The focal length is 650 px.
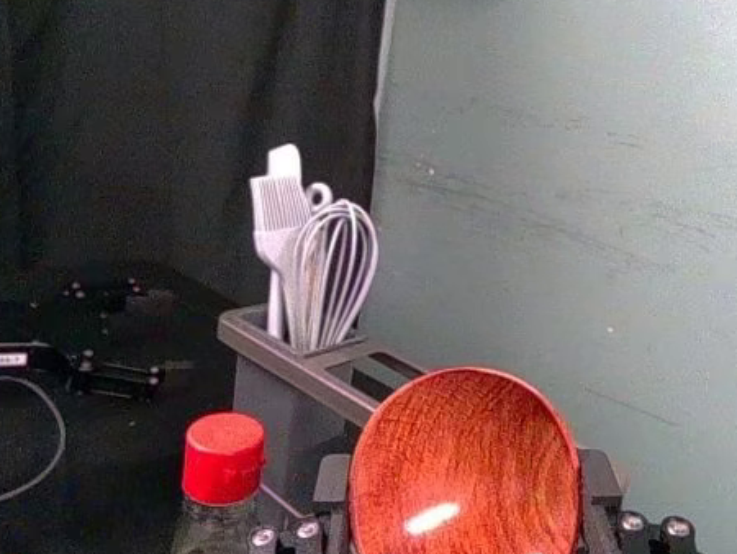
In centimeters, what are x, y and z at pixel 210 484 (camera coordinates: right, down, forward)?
(-5.8, 7.6, 24.8)

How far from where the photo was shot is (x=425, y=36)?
93.3cm

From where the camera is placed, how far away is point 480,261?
93.5 cm

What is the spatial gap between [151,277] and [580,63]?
63.2 centimetres

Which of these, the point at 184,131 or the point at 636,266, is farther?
the point at 184,131

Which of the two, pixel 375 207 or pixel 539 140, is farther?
pixel 375 207

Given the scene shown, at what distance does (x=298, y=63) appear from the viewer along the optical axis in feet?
3.084

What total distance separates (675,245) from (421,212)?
0.382 m

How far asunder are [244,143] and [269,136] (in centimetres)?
3.8

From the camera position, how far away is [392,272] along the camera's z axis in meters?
1.053

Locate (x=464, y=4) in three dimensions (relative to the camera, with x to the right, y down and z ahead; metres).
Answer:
(0.135, -0.384, 0.878)

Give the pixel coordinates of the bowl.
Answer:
[462, 502]

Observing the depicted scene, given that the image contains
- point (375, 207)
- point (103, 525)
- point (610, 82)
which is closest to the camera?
point (103, 525)

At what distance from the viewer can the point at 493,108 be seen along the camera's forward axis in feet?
2.879

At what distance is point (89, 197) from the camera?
870mm

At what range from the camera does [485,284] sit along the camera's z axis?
935 mm

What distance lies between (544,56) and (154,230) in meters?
0.591

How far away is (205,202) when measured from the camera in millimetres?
964
